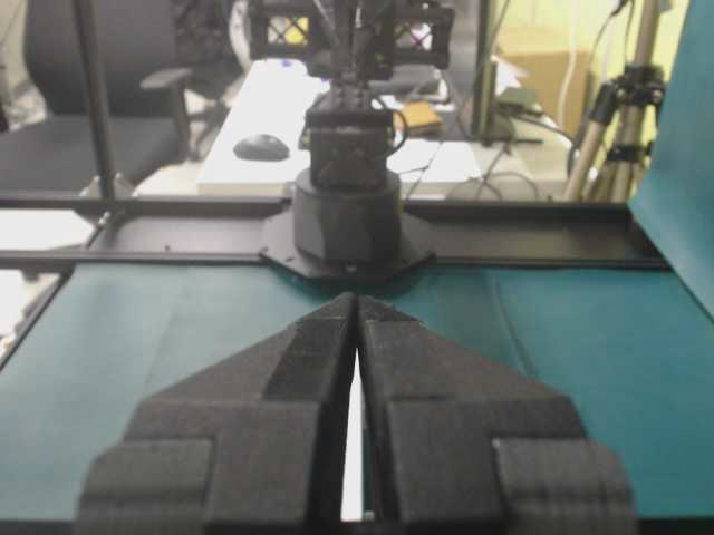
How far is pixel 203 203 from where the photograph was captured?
2.916 ft

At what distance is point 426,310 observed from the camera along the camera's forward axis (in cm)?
69.5

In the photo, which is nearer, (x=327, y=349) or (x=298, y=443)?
(x=298, y=443)

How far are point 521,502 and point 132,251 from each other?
765mm

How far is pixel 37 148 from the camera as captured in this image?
5.697 feet

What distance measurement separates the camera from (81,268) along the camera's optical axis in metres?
0.76

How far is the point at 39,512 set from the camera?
0.47 meters

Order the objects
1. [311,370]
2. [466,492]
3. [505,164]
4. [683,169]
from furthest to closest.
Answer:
[505,164], [683,169], [311,370], [466,492]

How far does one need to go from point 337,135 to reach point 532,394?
23.30 inches

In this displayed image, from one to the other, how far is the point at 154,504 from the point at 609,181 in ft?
3.47

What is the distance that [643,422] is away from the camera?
0.56m

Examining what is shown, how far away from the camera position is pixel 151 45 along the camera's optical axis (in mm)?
1962

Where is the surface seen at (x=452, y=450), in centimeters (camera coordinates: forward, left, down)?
(7.9, -1.1, 1.9)

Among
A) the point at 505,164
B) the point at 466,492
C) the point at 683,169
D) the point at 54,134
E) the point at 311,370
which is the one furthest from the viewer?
the point at 54,134

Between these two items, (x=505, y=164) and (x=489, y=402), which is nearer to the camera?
(x=489, y=402)

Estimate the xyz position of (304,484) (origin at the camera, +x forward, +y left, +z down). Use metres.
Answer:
(0.081, 0.005, 0.023)

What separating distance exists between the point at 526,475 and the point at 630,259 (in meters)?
0.76

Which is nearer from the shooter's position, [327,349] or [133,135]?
[327,349]

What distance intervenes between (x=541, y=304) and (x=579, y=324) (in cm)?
4.6

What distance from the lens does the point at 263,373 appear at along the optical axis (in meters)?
0.10

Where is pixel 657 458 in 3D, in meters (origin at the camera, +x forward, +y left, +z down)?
(0.520, -0.219, 0.130)

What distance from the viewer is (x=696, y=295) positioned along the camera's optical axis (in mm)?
721

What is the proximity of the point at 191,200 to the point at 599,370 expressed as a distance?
522mm
